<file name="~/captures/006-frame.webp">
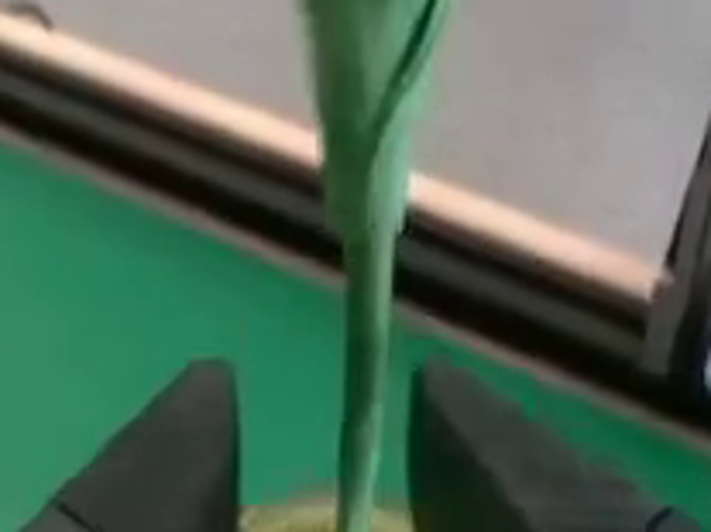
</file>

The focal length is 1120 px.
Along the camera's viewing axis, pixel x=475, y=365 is 31.9 cm out.
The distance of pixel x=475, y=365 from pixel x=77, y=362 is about 11.4 cm.
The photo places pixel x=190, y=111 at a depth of 35.6 cm.
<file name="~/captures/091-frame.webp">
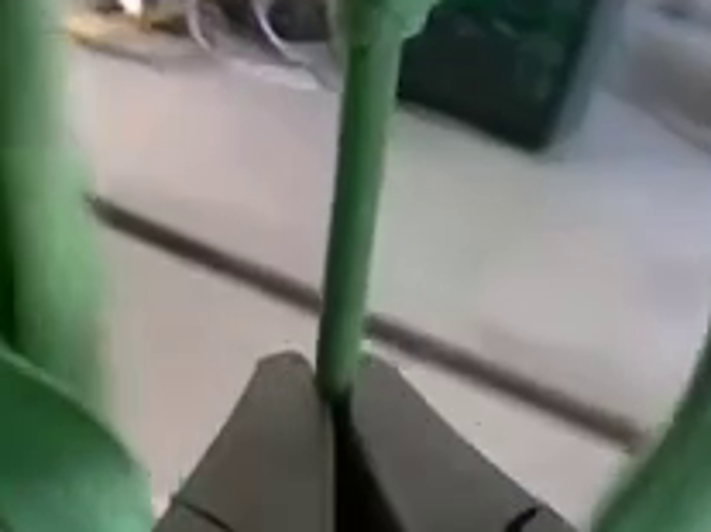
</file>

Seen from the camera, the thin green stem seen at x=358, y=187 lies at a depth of 10.1 cm.
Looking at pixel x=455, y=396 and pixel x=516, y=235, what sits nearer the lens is pixel x=455, y=396.
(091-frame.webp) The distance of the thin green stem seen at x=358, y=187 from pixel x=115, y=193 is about 211.9 cm.
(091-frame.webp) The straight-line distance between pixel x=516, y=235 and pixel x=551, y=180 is 30.4 cm.
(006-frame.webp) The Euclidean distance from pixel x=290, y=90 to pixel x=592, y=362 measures 133.6 cm.
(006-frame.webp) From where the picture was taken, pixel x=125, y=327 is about 32.4 cm away.
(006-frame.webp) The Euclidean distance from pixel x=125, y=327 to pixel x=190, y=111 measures 7.7 cm.
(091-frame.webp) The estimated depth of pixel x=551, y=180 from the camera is 262.9 cm.
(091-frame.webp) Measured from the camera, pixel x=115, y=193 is 216.1 cm away.
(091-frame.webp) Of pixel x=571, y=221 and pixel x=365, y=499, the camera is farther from pixel x=571, y=221.
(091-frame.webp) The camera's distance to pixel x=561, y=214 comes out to 249.7 cm.
